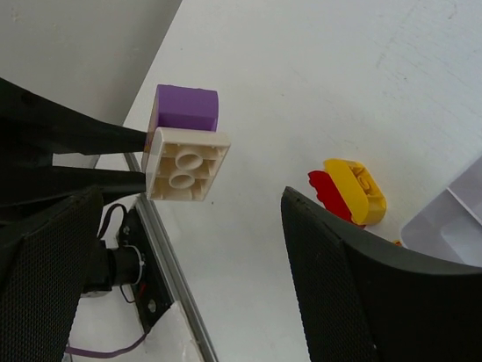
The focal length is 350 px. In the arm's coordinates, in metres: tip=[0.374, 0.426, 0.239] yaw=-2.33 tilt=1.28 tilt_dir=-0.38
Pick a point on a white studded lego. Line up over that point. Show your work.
White studded lego: pixel (186, 157)
Going straight down, the gripper lands at: (404, 212)
Gap right in the picture ~ -0.011 m
Gap up in the picture ~ 0.019 m
Picture right, in the arm's axes = (cos(yaw), sin(yaw)) = (cos(-2.33), sin(-2.33)) = (-0.688, -0.725)
Picture up, in the arm's axes = (-sin(yaw), cos(yaw)) = (0.725, -0.688)
Move = gap right * picture right + gap up * picture up = -0.011 * (-0.688, -0.725) + 0.019 * (0.725, -0.688) = (0.021, -0.005) m
New position = tip + move = (0.374, 0.426) + (0.021, -0.005) = (0.395, 0.421) m
Length of the move = sqrt(0.021**2 + (-0.005)**2) = 0.022 m
Already lined up (within 0.02 m)? 0.022 >= 0.02, so no
